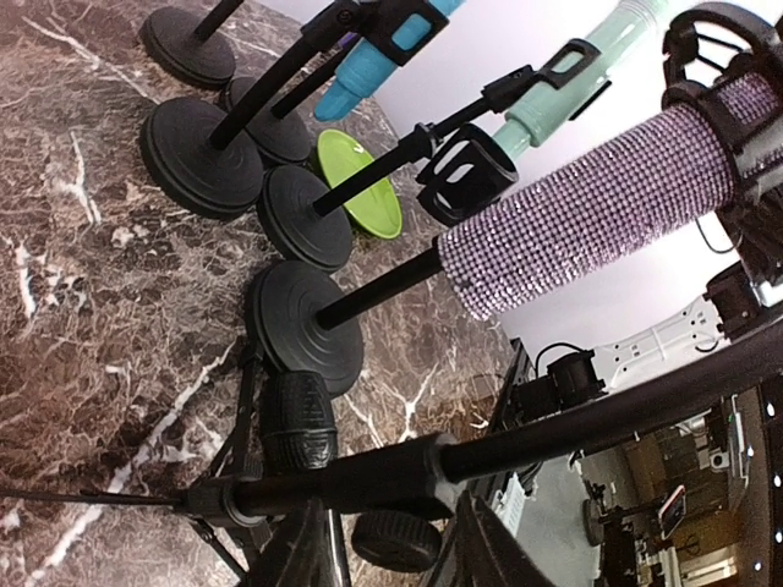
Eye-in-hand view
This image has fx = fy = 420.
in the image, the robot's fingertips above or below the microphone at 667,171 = below
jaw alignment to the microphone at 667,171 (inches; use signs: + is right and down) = 3.3, -3.1
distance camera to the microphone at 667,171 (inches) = 4.1
